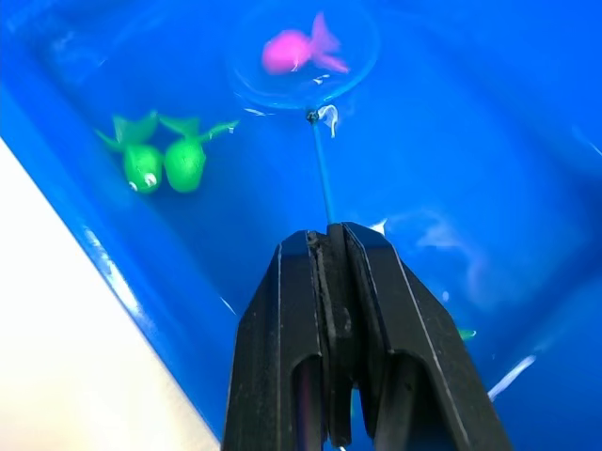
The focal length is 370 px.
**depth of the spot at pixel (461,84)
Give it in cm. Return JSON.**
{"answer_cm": 17.5}

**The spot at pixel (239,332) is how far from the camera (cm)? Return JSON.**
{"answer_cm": 6.4}

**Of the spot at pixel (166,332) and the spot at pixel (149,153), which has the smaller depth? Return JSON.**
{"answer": "spot at pixel (166,332)"}

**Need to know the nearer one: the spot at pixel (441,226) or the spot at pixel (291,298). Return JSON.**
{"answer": "spot at pixel (291,298)"}

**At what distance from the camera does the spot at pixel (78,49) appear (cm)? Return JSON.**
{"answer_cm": 17.5}

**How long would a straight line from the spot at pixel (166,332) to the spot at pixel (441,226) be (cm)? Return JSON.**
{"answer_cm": 11.8}

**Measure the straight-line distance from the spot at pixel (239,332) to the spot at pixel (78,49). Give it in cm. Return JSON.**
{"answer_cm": 17.9}

